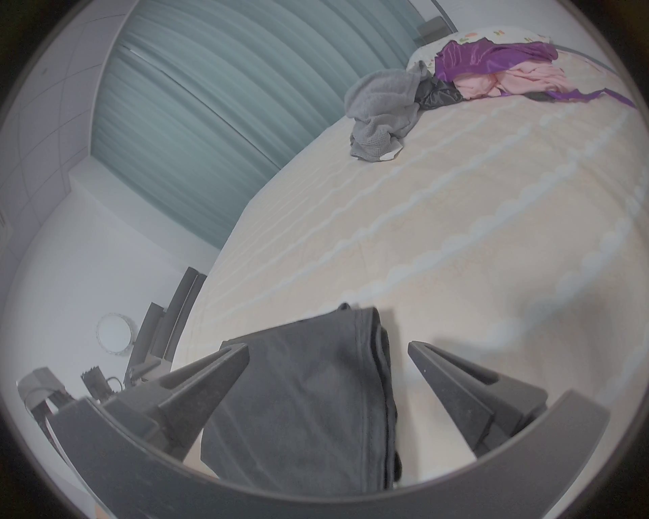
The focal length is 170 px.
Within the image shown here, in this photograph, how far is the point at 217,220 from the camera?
6.450 feet

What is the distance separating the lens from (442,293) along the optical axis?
4.48 inches

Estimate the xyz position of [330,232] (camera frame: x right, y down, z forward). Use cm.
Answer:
(0.9, -4.0, 25.9)

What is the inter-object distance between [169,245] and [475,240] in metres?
2.756

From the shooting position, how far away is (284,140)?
128.3 cm

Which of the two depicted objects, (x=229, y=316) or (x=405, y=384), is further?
(x=229, y=316)

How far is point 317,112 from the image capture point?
1106 millimetres

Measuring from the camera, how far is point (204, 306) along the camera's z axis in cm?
60.2

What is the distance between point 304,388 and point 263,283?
22.5 centimetres

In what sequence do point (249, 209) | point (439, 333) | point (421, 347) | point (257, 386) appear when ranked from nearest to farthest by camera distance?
1. point (421, 347)
2. point (439, 333)
3. point (257, 386)
4. point (249, 209)

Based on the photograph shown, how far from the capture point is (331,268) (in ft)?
0.704

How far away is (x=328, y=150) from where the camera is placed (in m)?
0.554

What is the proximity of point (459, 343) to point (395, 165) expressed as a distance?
24.8cm

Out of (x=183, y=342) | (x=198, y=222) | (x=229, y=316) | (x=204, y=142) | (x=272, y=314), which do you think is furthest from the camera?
(x=198, y=222)

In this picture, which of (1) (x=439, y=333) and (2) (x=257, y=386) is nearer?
(1) (x=439, y=333)

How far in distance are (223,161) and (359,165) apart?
1677mm

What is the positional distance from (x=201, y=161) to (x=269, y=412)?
6.692 feet

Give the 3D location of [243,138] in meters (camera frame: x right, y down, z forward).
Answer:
(-0.692, -1.052, 1.247)

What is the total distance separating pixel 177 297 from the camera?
1.757m

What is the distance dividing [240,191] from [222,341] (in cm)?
174.6

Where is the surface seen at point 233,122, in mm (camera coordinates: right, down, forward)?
(-763, -1151, 1133)

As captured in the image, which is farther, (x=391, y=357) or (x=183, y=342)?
(x=183, y=342)

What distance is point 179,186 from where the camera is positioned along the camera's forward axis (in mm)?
1571
